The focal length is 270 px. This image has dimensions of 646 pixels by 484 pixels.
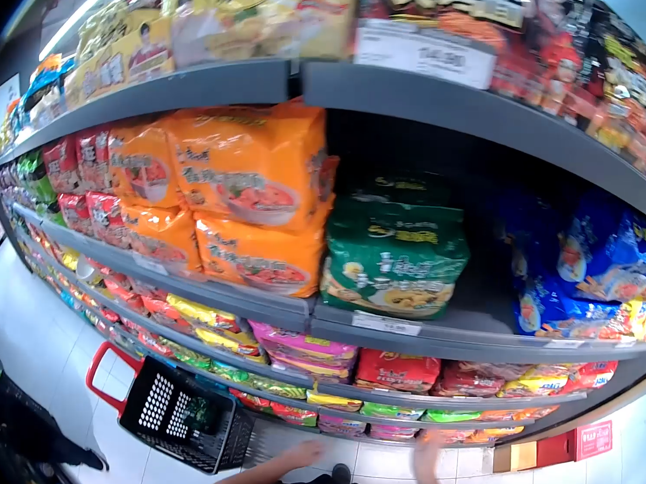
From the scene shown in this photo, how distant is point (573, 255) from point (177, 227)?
60.7 centimetres

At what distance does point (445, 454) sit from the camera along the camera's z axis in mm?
1052

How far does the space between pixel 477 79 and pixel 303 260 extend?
1.018 ft

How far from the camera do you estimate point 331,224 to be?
1.210 ft

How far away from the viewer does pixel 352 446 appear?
115.0cm

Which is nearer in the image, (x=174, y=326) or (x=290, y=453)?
(x=290, y=453)

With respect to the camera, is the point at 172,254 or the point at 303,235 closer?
the point at 303,235

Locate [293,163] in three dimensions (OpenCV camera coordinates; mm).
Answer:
(-31, -80, 264)

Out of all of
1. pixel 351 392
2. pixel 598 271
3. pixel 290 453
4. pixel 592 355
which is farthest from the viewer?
pixel 351 392

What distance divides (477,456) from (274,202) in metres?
1.819

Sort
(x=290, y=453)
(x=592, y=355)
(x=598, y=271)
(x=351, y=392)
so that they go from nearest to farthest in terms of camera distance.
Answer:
(x=598, y=271) → (x=592, y=355) → (x=290, y=453) → (x=351, y=392)

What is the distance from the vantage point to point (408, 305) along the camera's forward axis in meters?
0.365

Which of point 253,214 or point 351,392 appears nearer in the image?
point 253,214

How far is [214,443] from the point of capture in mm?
1112

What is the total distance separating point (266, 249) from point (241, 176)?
0.116 meters

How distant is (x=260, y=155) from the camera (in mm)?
259

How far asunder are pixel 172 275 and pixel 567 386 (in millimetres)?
1118

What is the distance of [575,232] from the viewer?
0.856ft

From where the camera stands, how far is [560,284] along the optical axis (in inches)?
11.03

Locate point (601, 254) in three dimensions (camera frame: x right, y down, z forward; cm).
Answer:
(36.4, 1.2, 20.4)

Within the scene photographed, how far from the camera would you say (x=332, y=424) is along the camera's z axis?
99.3 centimetres

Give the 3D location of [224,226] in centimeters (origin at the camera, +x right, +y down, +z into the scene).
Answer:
(-14.5, -2.3, 37.1)

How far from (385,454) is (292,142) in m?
1.544
